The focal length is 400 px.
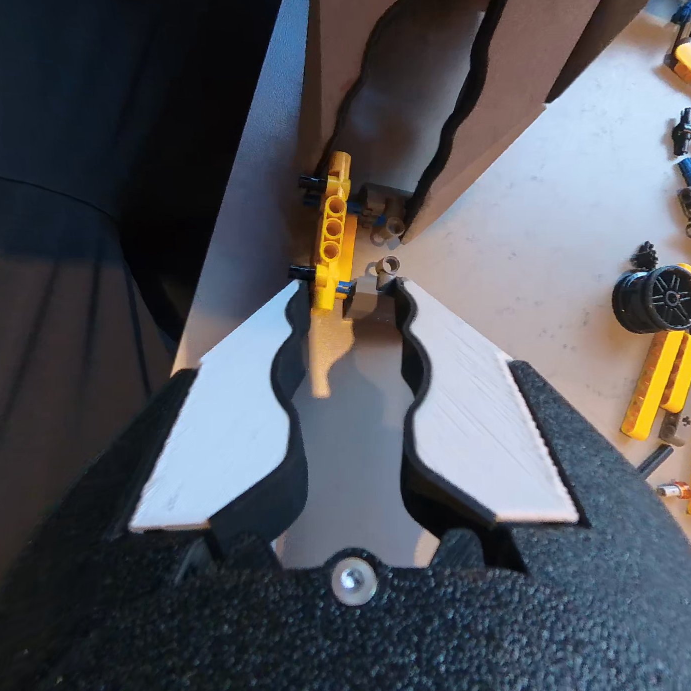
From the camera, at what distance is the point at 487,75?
4.59 inches

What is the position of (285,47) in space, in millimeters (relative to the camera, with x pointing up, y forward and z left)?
(130, 168, 26)

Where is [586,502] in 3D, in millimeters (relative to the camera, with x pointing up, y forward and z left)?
(-25, 66, -39)

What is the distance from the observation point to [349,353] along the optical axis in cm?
16.9

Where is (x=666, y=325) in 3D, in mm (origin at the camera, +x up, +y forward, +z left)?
(10, 175, -144)

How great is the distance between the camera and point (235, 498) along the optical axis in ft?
0.22

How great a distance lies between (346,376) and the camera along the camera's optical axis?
16.8 cm

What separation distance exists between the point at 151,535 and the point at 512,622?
51 mm

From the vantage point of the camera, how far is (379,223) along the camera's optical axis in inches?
6.20

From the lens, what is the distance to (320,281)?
0.448 feet

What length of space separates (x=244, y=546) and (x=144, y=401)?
231 mm

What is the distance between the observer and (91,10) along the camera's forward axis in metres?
0.23

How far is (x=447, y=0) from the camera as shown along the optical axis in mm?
183

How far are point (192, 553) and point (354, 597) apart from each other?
2.4 centimetres

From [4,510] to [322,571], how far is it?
249 mm

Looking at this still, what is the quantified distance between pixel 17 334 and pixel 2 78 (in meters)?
0.14

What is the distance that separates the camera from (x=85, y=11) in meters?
0.23

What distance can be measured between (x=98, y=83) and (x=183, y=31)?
6.5 cm
